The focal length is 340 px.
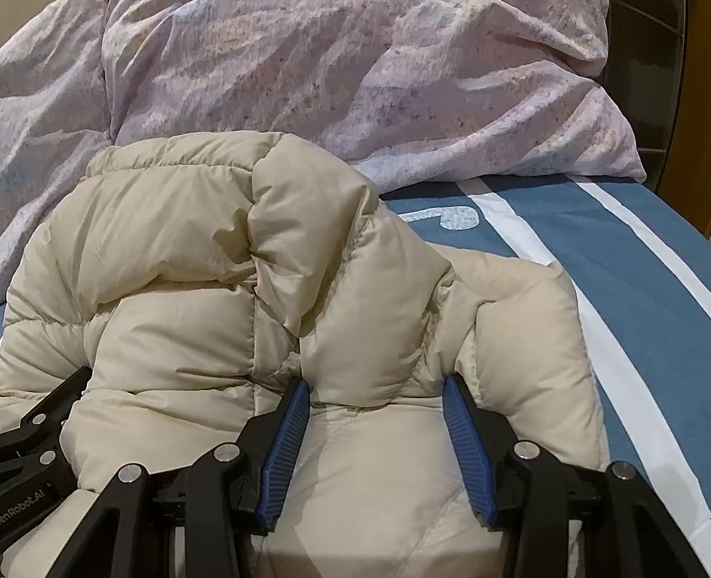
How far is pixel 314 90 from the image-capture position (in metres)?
0.235

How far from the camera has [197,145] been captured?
0.356 ft

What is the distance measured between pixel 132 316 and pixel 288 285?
5.7 cm

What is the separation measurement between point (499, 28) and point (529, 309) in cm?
25.6

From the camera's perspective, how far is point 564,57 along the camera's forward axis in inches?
9.68

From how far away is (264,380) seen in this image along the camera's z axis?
0.112m

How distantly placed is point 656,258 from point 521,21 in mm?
229

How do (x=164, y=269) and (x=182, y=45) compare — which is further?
(x=182, y=45)

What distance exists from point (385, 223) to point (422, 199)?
17.4 cm

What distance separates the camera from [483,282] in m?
0.117

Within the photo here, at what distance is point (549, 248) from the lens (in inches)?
8.49

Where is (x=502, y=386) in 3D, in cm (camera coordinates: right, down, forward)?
(4.4, 2.9, 9.4)

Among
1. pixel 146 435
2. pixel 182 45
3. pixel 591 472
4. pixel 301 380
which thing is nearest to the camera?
pixel 591 472

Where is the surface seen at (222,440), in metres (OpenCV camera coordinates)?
(-0.043, 0.048, 0.097)

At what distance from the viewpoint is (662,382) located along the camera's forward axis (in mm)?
125

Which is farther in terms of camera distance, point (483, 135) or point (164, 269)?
point (483, 135)

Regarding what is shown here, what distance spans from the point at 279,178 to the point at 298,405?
0.232 feet

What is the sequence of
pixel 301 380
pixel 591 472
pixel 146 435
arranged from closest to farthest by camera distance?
pixel 591 472
pixel 146 435
pixel 301 380

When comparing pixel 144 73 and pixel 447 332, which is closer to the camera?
pixel 447 332

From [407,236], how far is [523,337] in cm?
5.2

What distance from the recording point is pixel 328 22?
0.202m

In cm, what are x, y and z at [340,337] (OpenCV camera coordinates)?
(-0.5, 1.6, 11.0)

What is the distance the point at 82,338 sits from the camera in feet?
0.372
